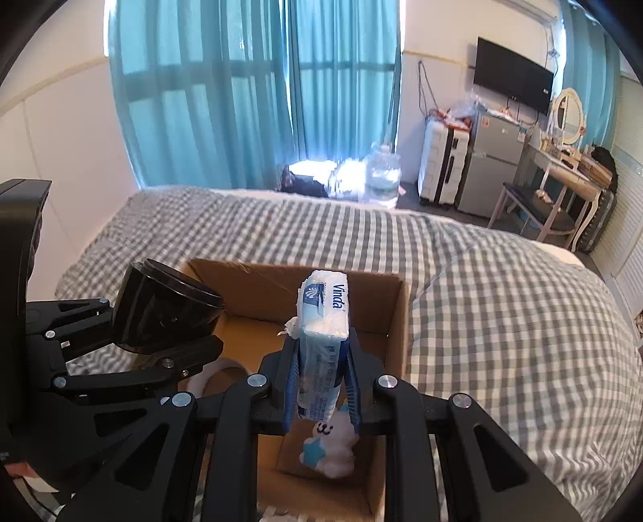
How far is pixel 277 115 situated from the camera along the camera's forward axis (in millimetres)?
1738

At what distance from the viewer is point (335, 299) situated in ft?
0.363

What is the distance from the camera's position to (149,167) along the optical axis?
769 millimetres

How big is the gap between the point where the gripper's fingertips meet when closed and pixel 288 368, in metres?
0.048

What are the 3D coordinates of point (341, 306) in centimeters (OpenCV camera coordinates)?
(0.9, 1.6, 10.7)

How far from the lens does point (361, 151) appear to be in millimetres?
2052

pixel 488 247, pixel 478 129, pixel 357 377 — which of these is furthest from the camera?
pixel 478 129

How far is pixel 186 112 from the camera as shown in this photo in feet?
2.783

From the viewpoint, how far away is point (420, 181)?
1781 mm

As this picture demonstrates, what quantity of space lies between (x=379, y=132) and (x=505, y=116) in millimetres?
1120

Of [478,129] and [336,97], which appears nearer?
[478,129]

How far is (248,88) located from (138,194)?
1.107m

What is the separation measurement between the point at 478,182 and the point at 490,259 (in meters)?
1.621

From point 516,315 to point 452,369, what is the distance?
3.98 inches

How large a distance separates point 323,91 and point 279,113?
436 millimetres

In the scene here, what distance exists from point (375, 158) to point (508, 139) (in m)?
1.028

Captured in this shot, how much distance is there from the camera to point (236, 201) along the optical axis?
49.8 cm

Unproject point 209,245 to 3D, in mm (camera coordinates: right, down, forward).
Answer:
(-193, -41, 402)

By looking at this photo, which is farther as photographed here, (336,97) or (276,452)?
(336,97)

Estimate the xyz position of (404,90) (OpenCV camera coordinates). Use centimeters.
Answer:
(67.3, -142.8, 151.9)

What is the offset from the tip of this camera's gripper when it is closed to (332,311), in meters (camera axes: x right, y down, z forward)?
(0.004, -0.019, -0.025)

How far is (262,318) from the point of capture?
0.299 metres

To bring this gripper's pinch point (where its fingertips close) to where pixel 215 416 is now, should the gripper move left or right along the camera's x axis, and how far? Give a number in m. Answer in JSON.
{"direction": "left", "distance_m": 0.034}

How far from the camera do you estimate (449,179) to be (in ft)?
4.984

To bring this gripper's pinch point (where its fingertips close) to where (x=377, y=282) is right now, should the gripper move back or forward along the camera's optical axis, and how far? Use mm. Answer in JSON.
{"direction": "forward", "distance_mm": 73}

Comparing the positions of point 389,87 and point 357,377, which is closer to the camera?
point 357,377

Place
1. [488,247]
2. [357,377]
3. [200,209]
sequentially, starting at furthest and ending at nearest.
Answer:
[200,209] > [488,247] > [357,377]
